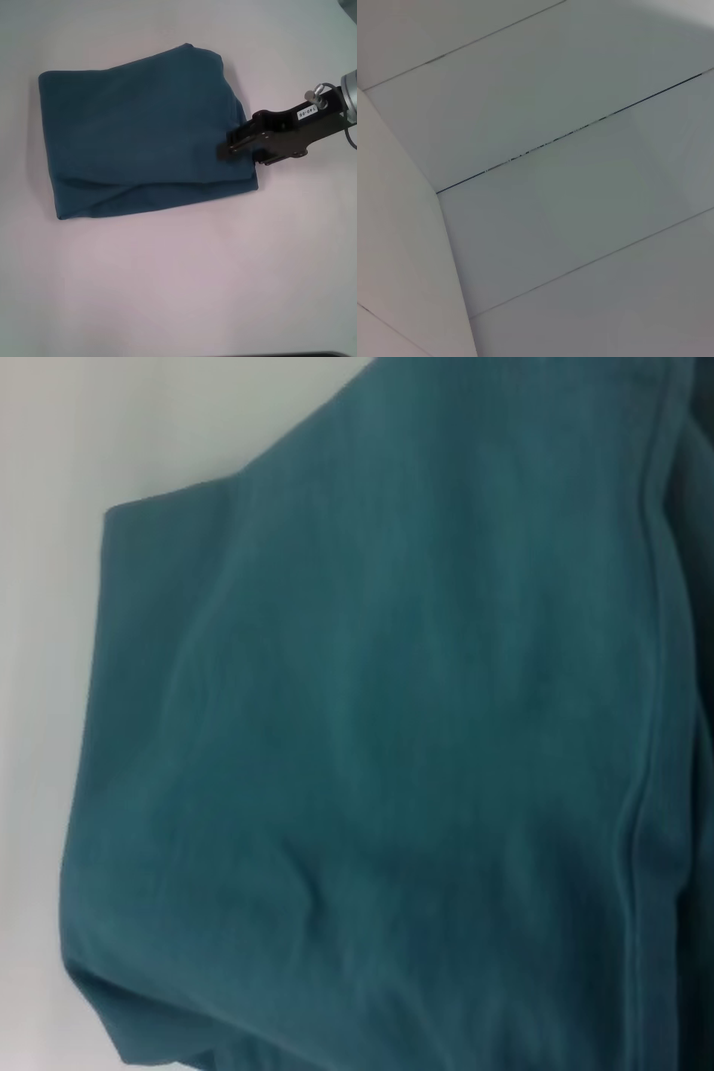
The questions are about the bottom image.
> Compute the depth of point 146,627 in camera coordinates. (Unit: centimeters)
About 38.1 centimeters from the camera.
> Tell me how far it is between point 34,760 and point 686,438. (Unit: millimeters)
Best guess: 365 millimeters.
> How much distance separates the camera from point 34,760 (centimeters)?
I'd say 47.1 centimeters.
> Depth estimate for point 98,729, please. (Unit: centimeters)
Somewhere near 38.9 centimeters.
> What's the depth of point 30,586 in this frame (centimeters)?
48.7 centimeters or so.
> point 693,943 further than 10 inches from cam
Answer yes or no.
No
